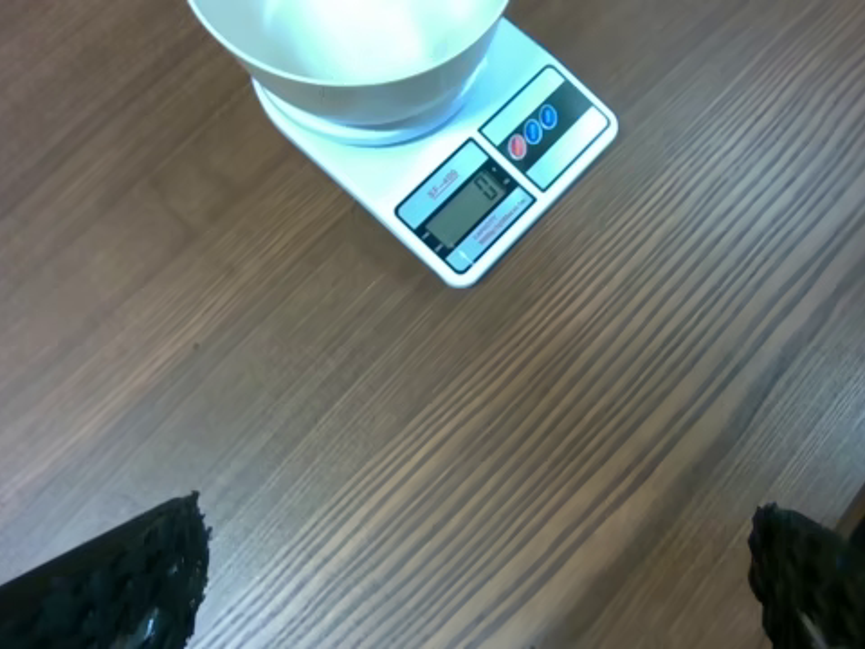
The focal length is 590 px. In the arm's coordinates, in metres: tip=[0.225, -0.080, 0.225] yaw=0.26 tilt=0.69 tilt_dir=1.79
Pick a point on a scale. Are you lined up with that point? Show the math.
Scale: at (476, 184)
Spot straight below the gripper: (475, 483)
Offset right in the image ≈ -0.002 m
Offset up in the image ≈ 0.171 m
Image right, in the arm's axes = (cos(yaw), sin(yaw)) = (cos(0.26), sin(0.26)) = (0.966, 0.257)
Image up, in the arm's axes = (-sin(yaw), cos(yaw)) = (-0.257, 0.966)
Move = offset right × image right + offset up × image up = -0.002 × (0.966, 0.257) + 0.171 × (-0.257, 0.966) = (-0.046, 0.165) m
Target = tip + move = (0.225, -0.080) + (-0.046, 0.165) = (0.179, 0.085) m
Distance to move = √((-0.046)² + 0.165²) = 0.171 m
Lined up (within 0.02 m)? 0.171 ≥ 0.02, so no
